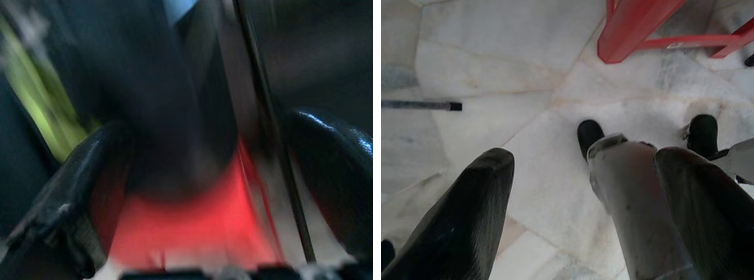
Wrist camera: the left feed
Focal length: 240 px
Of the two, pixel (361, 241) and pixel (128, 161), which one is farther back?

pixel (128, 161)

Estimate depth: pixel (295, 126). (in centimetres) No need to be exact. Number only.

9

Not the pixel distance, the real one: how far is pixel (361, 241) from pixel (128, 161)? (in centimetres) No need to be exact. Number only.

8

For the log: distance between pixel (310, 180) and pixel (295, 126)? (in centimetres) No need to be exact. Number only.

2

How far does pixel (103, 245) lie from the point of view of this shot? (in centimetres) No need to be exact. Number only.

7

